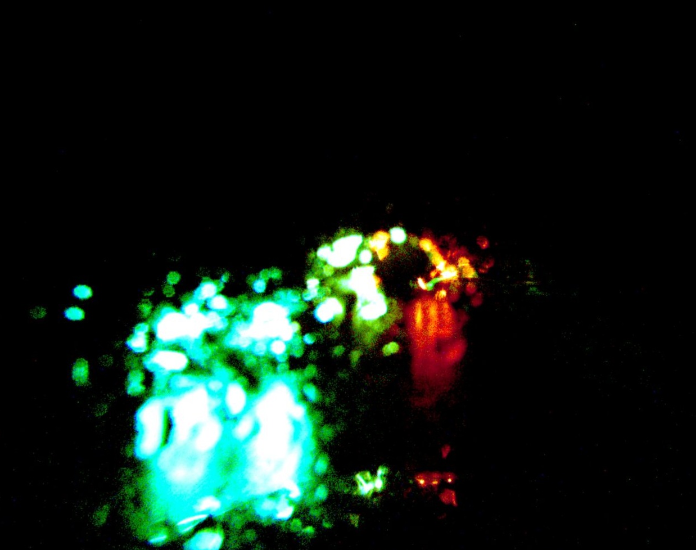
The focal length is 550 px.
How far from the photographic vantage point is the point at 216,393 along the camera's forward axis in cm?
980

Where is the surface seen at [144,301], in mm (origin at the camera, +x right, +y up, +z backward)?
(-4769, -616, -14395)

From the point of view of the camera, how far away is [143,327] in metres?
14.1

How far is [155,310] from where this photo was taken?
14.8 m

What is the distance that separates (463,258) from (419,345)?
4539 cm

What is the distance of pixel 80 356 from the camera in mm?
10406

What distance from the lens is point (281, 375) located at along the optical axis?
8096 mm

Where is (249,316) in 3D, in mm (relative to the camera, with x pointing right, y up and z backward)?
(-1632, -698, -9900)

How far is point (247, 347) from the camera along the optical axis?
982 centimetres

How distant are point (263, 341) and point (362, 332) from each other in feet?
11.1

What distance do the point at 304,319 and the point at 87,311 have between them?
15.5 feet

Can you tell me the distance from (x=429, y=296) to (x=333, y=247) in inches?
2241

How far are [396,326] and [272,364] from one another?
459 cm

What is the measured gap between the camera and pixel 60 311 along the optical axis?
11391 millimetres

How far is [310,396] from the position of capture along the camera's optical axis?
22.1 ft

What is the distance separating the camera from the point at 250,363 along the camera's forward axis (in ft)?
32.3

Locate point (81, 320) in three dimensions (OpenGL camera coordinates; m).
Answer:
(-5.09, -0.87, -12.00)

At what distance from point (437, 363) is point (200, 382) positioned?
330cm
